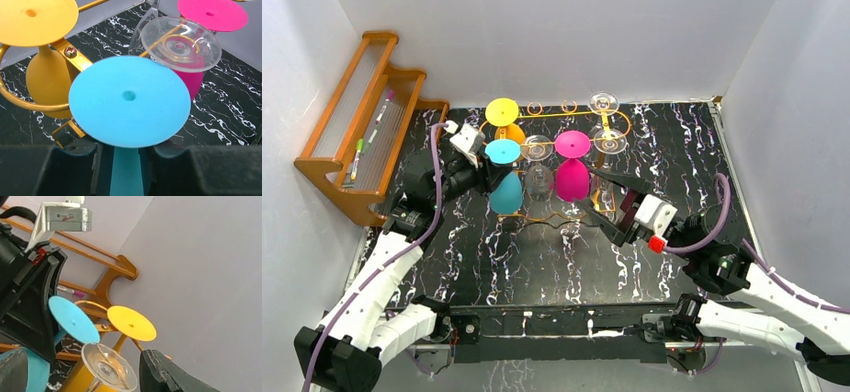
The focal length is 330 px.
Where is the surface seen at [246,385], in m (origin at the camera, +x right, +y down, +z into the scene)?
(0.254, 0.204, 0.732)

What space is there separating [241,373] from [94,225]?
53.6 cm

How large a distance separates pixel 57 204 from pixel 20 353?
0.700ft

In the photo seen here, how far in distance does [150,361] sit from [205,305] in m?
0.720

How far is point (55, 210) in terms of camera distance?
313 millimetres

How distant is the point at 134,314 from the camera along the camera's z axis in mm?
472

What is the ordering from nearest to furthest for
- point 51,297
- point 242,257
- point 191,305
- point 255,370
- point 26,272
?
point 26,272 < point 51,297 < point 255,370 < point 242,257 < point 191,305

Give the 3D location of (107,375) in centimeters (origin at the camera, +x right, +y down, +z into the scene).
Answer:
(-2.4, 8.1, 31.9)

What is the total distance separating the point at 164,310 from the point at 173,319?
0.036m

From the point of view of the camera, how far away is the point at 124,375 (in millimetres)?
335

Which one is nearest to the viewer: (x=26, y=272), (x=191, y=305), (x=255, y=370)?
(x=26, y=272)

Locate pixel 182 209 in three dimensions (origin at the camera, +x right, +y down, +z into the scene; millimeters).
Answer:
(135, -227, 907)

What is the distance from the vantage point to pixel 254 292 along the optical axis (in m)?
0.758

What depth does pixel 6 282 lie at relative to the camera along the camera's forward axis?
32.1cm

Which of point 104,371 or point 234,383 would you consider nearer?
point 104,371

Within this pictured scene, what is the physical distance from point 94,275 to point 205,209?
376 mm

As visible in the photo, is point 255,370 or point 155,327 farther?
point 155,327

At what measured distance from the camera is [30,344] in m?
0.353

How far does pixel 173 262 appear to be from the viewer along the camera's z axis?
2.957 feet

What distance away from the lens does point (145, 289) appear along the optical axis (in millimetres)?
944

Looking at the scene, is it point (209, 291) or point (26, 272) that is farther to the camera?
point (209, 291)

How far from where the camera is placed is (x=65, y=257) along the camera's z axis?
0.375 meters

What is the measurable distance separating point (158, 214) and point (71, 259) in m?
0.278
